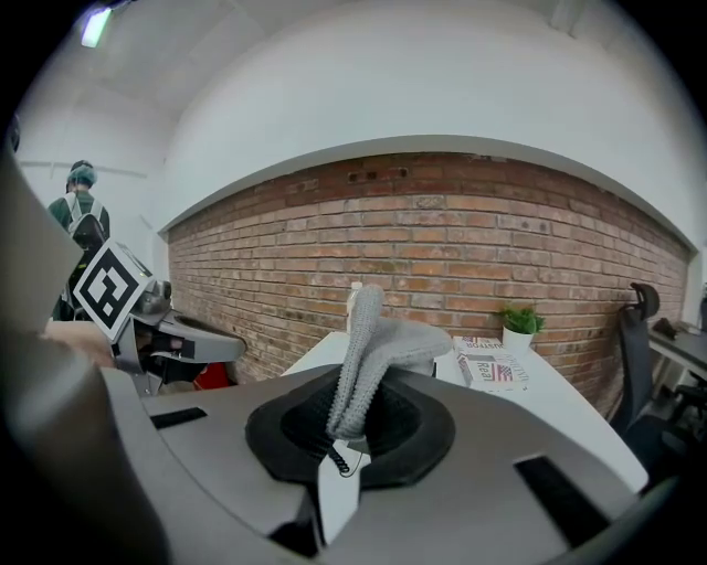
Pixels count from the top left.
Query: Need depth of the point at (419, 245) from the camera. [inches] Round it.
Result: 22 inches from the camera.
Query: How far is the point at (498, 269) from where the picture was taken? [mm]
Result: Somewhere near 472 millimetres.
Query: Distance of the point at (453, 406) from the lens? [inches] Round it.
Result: I'd estimate 2 inches.
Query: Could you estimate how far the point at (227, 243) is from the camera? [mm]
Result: That's 881 millimetres.
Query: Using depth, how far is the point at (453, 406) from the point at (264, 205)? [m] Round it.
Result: It comes to 0.97 metres.
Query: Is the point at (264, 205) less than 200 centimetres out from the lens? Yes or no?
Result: yes
